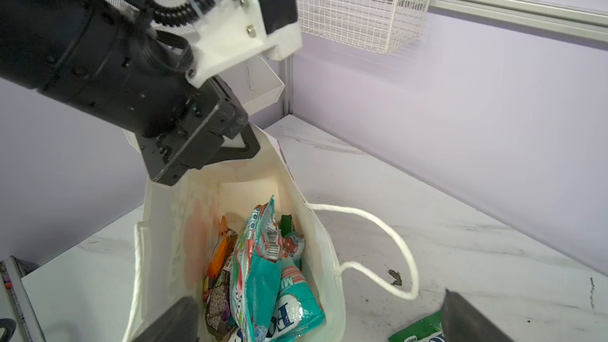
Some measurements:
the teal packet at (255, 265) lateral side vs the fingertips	Left.
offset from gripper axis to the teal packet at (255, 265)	Left by 2.2 inches and down by 3.9 inches.
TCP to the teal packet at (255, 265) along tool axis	4.3 inches.
